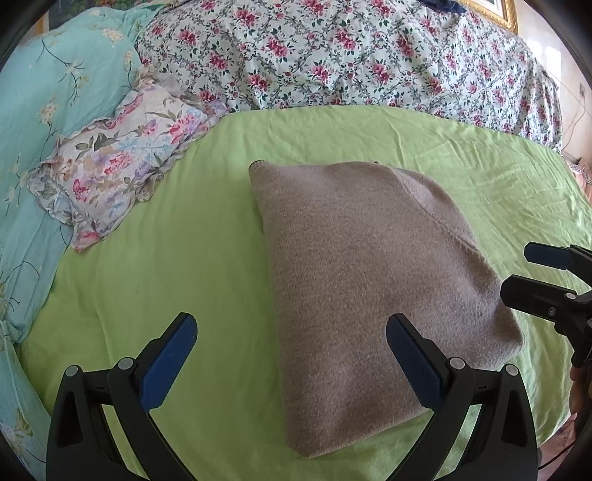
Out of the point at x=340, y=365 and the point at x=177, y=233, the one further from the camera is the point at x=177, y=233.
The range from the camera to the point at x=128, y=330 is 21.0 centimetres.
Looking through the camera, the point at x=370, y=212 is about 21.2 centimetres away.
